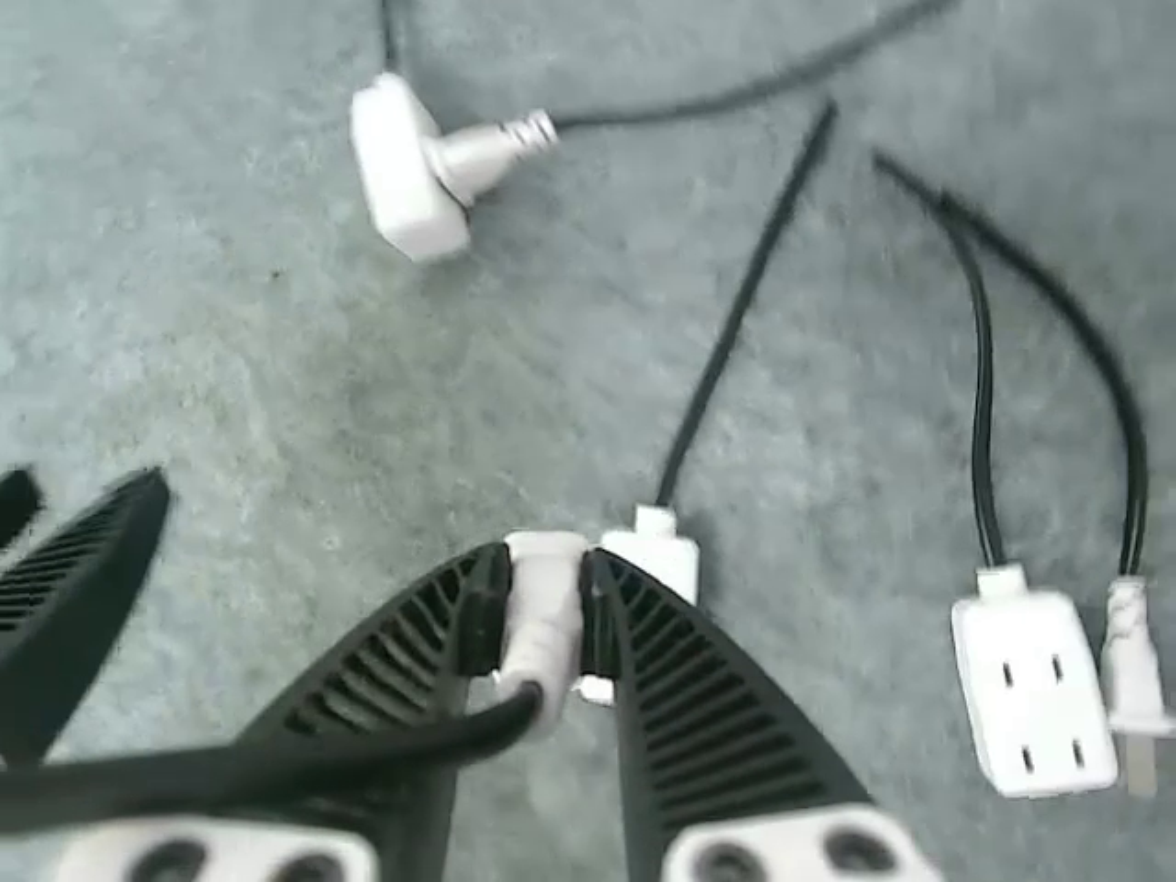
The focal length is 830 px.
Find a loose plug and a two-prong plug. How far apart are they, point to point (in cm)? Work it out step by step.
Loose plug: at (1130, 644), depth ≈ 21.2 cm
Two-prong plug: at (542, 634), depth ≈ 10.9 cm
Offset across the image ≈ 14.4 cm
Depth offset = 21.2 - 10.9 = 10.3 cm
Distance = sqrt(offset across the image^2 + depth offset^2) = sqrt(14.4^2 + 10.3^2) = 17.7 cm
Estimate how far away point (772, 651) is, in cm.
24.3
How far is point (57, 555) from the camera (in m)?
0.164
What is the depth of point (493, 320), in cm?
27.0
